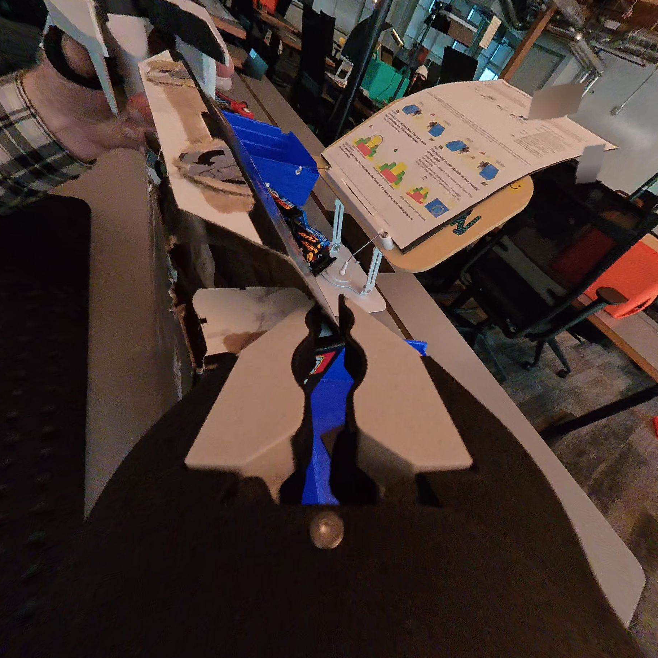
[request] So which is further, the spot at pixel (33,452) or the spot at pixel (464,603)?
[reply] The spot at pixel (33,452)
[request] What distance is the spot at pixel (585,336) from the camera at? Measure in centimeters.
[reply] 182.5 centimetres
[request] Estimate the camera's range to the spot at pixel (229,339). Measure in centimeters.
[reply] 12.1 centimetres
